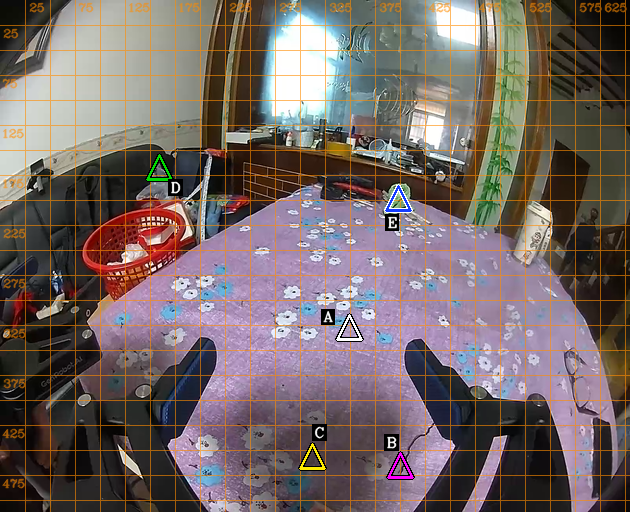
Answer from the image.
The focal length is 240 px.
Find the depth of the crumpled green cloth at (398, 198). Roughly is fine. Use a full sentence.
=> The depth of the crumpled green cloth at (398, 198) is 64 cm.
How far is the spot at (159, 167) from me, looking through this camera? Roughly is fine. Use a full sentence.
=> The estimated depth of the spot at (159, 167) from the camera is 94 cm.
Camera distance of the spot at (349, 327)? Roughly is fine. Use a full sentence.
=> Looking through the camera, the spot at (349, 327) is about 28 cm away.
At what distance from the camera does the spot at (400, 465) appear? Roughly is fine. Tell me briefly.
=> The camera depth at the spot at (400, 465) is 15 cm.
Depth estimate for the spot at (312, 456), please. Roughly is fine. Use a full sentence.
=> The range from the camera to the spot at (312, 456) is 15 cm.
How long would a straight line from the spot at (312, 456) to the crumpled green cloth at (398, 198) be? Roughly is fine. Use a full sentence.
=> Measured point to point, the spot at (312, 456) and the crumpled green cloth at (398, 198) are 65 cm apart.
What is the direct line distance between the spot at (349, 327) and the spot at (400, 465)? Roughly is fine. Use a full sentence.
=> Measured point to point, the spot at (349, 327) and the spot at (400, 465) are 17 cm apart.
